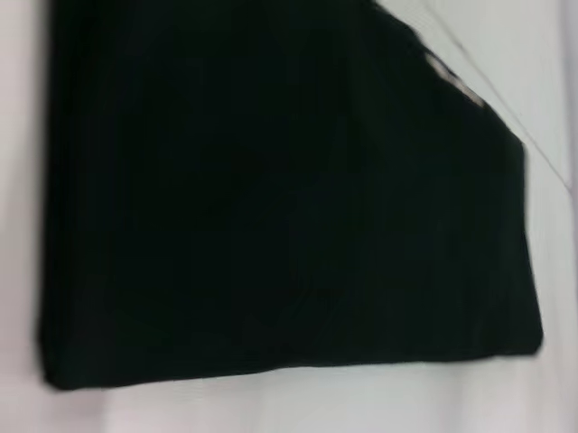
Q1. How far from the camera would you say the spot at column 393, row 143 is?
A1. The depth is 36.1 cm.

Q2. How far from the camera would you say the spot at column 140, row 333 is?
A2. The depth is 18.6 cm.

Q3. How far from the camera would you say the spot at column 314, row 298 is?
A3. The depth is 27.4 cm.

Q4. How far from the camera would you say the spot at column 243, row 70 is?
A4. The depth is 24.4 cm.

